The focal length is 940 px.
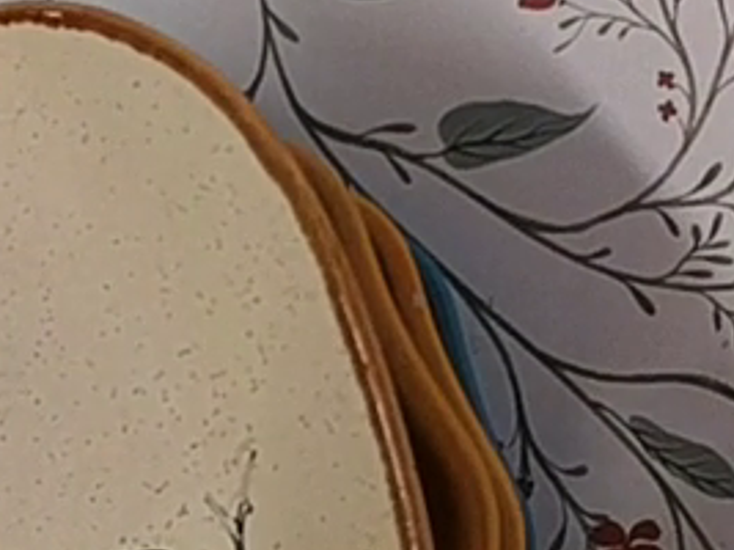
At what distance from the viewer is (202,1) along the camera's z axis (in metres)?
0.21

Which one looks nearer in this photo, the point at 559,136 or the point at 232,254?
the point at 232,254

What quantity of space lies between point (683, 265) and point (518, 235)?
0.03 meters

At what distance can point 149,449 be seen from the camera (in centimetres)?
13.9

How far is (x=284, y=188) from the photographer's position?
0.12 m

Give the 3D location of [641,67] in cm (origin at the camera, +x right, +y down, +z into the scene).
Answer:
(5.6, -4.3, 18.3)

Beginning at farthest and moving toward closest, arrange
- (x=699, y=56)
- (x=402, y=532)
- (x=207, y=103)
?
1. (x=699, y=56)
2. (x=207, y=103)
3. (x=402, y=532)

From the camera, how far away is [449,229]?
19.0 cm

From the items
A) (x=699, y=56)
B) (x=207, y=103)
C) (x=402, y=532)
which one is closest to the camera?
(x=402, y=532)

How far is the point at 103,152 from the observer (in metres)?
0.15

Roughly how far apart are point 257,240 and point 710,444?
0.10 meters

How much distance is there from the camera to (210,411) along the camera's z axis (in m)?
0.13

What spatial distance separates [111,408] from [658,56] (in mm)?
126

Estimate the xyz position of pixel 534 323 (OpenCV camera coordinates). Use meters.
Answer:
(0.033, 0.009, 0.183)

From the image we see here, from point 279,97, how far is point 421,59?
33 millimetres

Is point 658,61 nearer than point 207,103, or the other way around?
point 207,103

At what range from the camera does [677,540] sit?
0.17 meters

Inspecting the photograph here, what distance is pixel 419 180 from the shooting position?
0.19 m

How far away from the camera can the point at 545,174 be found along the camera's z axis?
0.612 ft

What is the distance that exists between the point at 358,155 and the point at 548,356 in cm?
5.8

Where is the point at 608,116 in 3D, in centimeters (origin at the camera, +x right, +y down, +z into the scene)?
(4.9, -3.2, 18.4)

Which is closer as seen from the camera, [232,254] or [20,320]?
[232,254]
